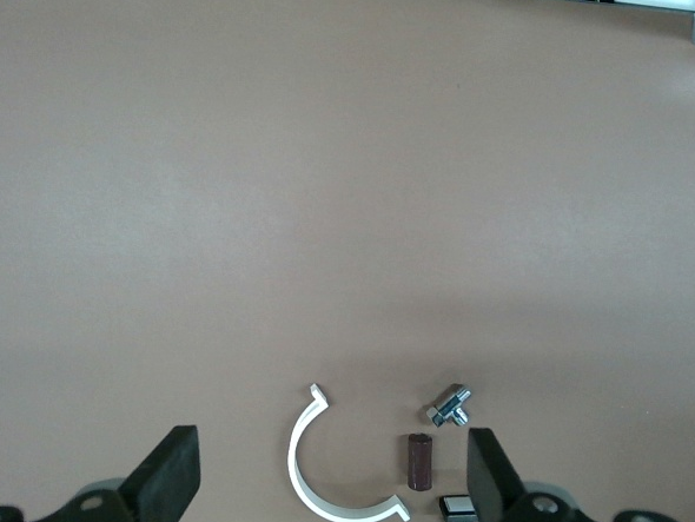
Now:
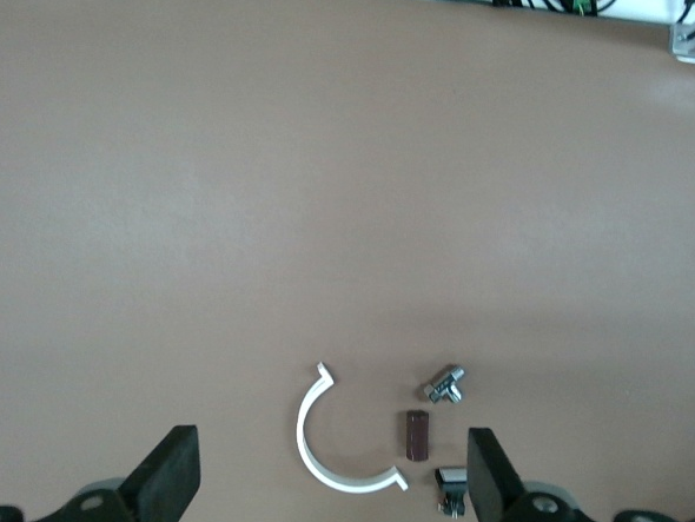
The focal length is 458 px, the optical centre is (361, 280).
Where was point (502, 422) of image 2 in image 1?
[510, 442]
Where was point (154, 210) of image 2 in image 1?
[130, 218]
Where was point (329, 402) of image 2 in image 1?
[323, 426]
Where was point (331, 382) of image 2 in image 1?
[325, 405]
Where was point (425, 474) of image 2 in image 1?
[429, 503]
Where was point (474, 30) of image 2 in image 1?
[479, 18]
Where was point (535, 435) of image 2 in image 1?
[547, 459]
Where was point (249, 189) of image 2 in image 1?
[234, 194]
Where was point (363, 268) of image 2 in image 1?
[360, 280]
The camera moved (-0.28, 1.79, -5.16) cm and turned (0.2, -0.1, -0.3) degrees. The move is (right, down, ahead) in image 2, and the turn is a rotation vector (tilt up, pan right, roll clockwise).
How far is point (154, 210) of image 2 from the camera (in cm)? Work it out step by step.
Same point in image 1: (130, 218)
Lens distortion: small
With the camera's turn undone = (130, 218) rotated by (-0.2, 0.1, 0.3) degrees = (131, 218)
Shift in x = 131 - 154 = -23 px
Pixels from centre = 131 - 361 = -230 px
Depth = (focal length × move right - pixels from centre × move ahead) / shift = (458 × (-0.28) - (-230) × (-5.16)) / (-23) = (-128.24 - 1186.8) / (-23) = -1315.04 / (-23) = 57.2 cm
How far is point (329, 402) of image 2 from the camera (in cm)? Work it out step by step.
Same point in image 1: (323, 426)
Lens distortion: small
With the camera's turn undone = (323, 426) rotated by (-0.2, 0.1, 0.3) degrees = (323, 428)
Shift in y = 428 - 402 = 26 px
Pixels from centre = 428 - 280 = 148 px
Depth = (focal length × move down - pixels from centre × move ahead) / shift = (458 × 1.79 - 148 × (-5.16)) / 26 = (819.82 - (-763.68)) / 26 = 1583.5 / 26 = 60.9 cm
